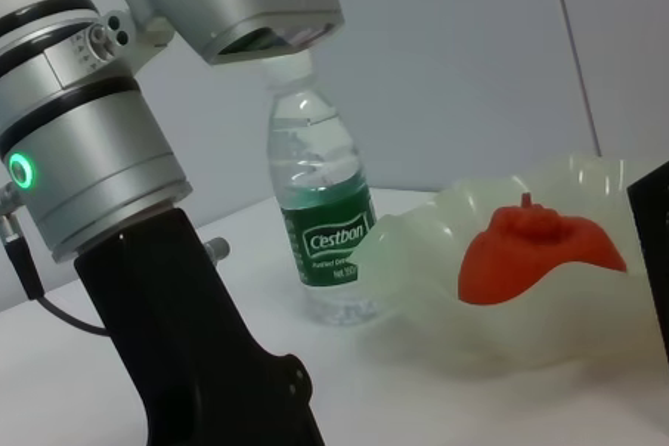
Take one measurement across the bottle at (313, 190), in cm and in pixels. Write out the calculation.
Actual size ≈ 5.7 cm
Edge pixels: (278, 201), (363, 176)
Size in pixels = √((363 - 278)² + (201 - 176)²) = 89 px
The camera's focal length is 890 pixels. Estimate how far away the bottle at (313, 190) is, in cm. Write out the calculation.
Depth = focal length × actual size / size in pixels = 890 × 5.7 / 89 = 57.0 cm
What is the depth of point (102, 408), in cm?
55.6
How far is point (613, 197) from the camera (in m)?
0.556
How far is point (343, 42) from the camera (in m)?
0.873
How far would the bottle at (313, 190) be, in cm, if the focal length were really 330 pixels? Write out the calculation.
Depth = focal length × actual size / size in pixels = 330 × 5.7 / 89 = 21.1 cm
